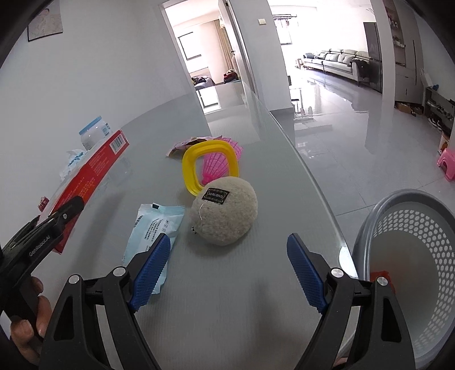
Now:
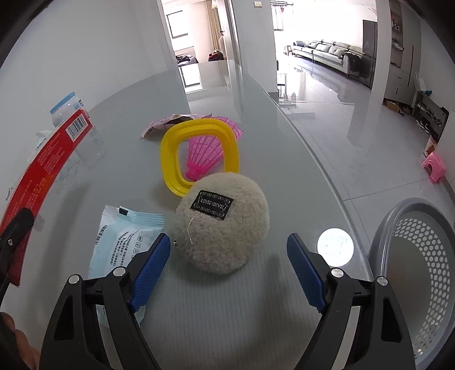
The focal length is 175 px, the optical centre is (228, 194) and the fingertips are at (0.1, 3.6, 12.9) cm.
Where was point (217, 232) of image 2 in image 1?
[217, 212]
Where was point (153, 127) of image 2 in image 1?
[176, 148]
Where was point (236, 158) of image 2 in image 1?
[236, 167]
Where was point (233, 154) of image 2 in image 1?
[234, 165]
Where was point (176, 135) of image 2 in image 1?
[193, 153]
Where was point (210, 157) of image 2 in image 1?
[219, 168]
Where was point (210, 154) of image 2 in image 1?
[218, 166]
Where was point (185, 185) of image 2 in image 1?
[200, 189]
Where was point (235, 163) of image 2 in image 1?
[235, 171]
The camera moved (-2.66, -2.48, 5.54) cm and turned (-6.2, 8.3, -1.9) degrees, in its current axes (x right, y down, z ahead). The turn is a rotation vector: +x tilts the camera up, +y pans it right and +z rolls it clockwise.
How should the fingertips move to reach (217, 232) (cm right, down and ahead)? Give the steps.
Match in image 1: (217, 212)
Lens distortion: small
Corrected for the turn = (217, 212) rotated by (6.2, -8.3, 1.9) degrees = (191, 192)
Parallax in y = 192 - 232 = -40 px
Pixels from centre = 192 - 194 = -2 px
Depth = (focal length * move down - pixels from centre * move ahead) / parallax = (175 * (-2.48) - (-2) * 5.54) / (-40) = (-434 - (-11.08)) / (-40) = -422.92 / (-40) = 10.6 cm
Right of the camera = (x - centre x) * depth / focal length = (217 - 228) * 10.6 / 175 = -0.7 cm
Down from the camera = (y - centre y) * depth / focal length = (232 - 194) * 10.6 / 175 = 2.3 cm
From the fingertips = (right, down, depth) - fingertips = (-0.7, 2.3, 10.6) - (0.1, 3.6, 12.9) = (-0.8, -1.3, -2.3) cm
Between the fingers? no
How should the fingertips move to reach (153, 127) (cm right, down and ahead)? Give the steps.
Match in image 1: (176, 148)
Lens distortion: too large to triangulate
Estimated depth ≈ 25.5 cm
Right of the camera ≈ -12.3 cm
Down from the camera ≈ -10.9 cm
From the fingertips = (right, down, depth) - fingertips = (-12.3, -10.9, 25.5) - (0.1, 3.6, 12.9) = (-12.4, -14.5, 12.6) cm
Between the fingers? no
